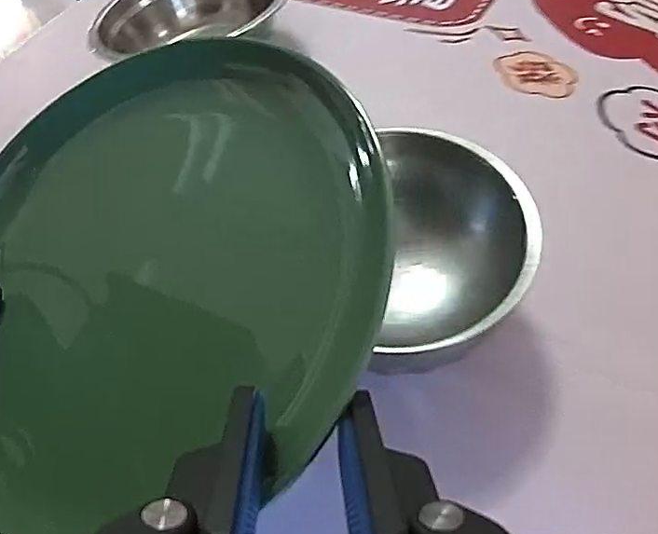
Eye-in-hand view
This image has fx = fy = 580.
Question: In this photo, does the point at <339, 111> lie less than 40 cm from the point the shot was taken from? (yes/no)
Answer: Yes.

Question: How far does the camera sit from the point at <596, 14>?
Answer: Somewhere near 39 cm.

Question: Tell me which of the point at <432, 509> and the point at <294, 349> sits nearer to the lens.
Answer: the point at <432, 509>

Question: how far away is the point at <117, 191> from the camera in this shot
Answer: Approximately 18 cm.

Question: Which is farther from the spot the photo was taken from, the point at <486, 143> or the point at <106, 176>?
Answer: The point at <486, 143> is deeper.

